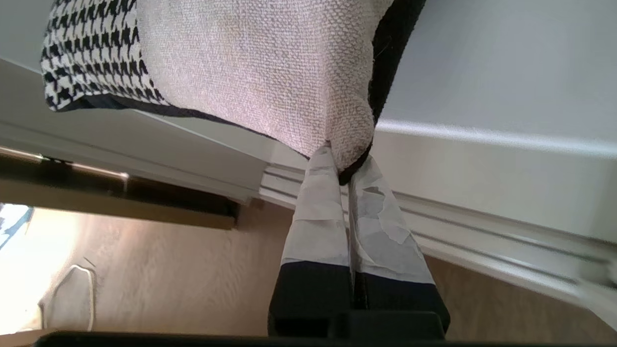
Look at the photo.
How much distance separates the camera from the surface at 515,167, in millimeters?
525 millimeters

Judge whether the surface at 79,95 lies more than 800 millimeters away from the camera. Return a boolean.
false

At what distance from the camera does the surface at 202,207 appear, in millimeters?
937 millimeters

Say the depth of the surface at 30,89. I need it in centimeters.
46.1 centimeters

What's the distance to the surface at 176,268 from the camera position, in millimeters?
1173 millimeters

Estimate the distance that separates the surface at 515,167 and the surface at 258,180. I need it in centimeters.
58.5 centimeters

